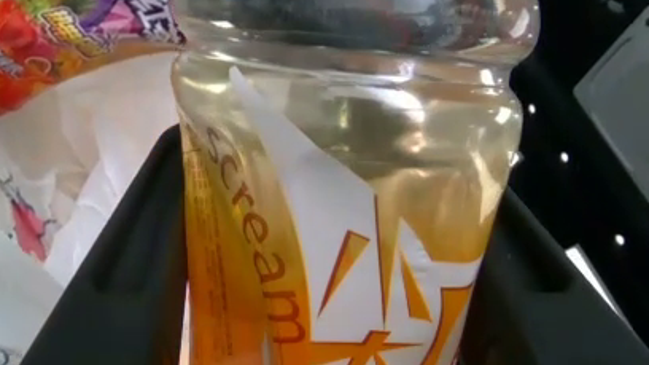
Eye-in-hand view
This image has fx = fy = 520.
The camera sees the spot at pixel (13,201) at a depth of 30 centimeters.
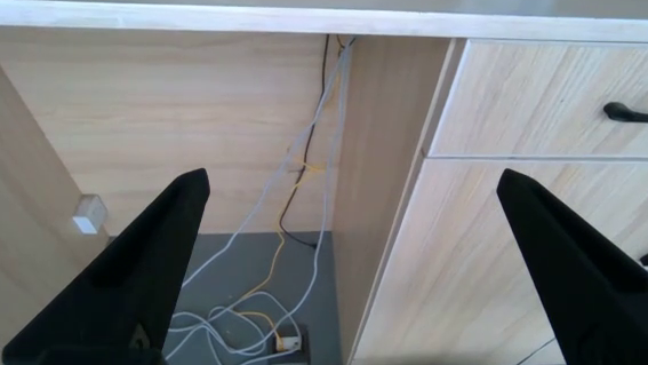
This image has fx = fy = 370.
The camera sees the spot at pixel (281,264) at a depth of 122 centimeters.
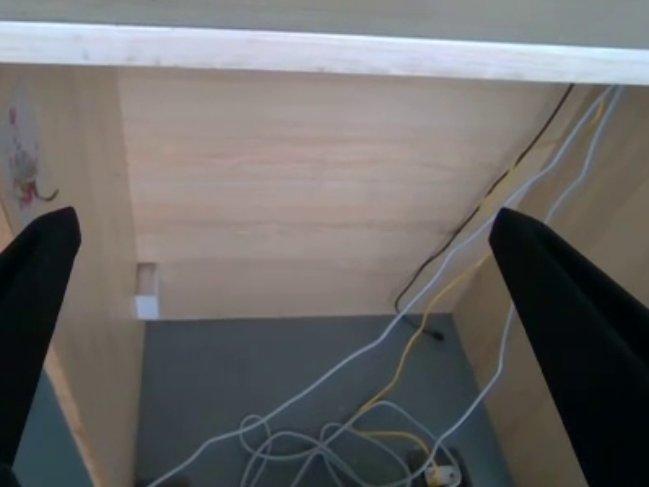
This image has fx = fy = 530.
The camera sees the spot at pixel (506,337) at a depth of 118 centimeters.
